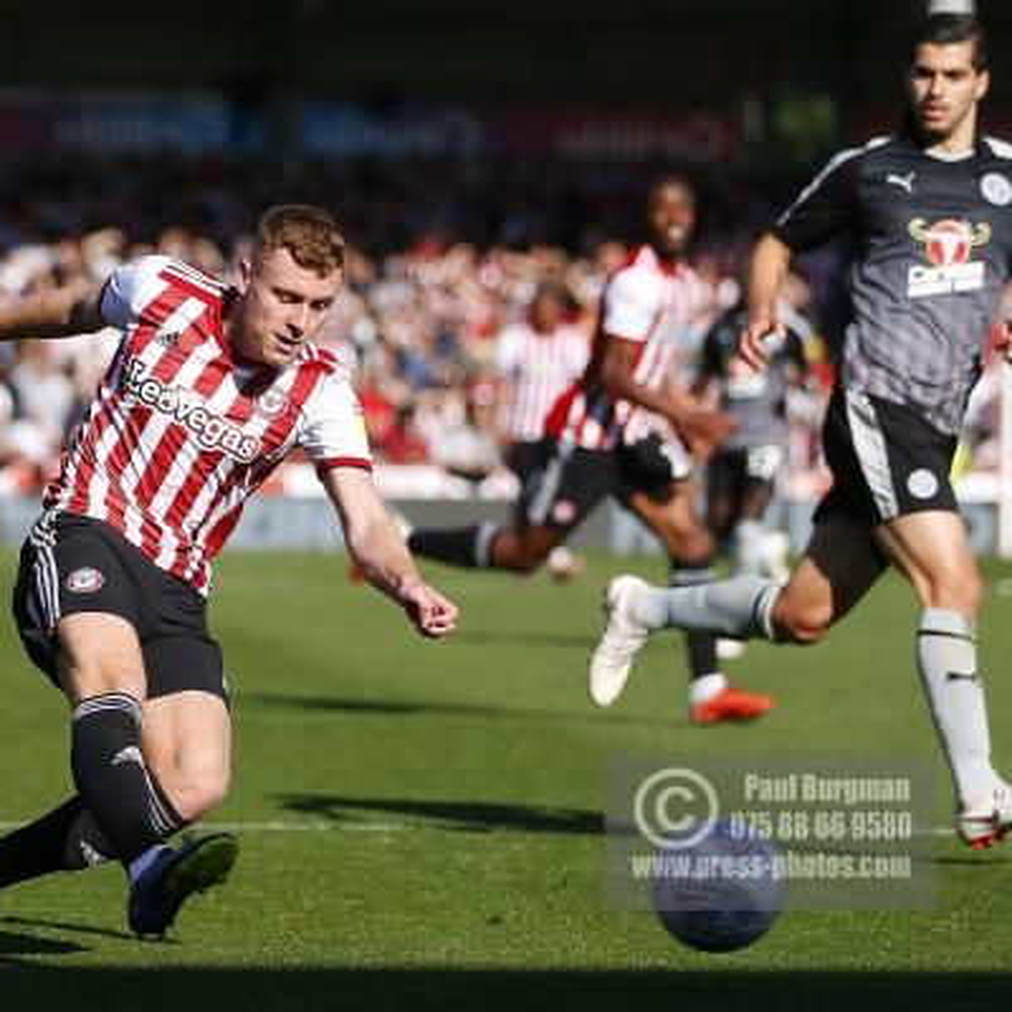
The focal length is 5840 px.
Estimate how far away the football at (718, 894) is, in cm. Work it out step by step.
Edge pixels: (722, 819), (722, 953)
Physical size ≈ 30.6 cm
Size in the image = 953 − 819 = 134 px
Depth = focal length × physical size ÷ size in the image = 5840 × 30.6 ÷ 134 = 1333.6 cm
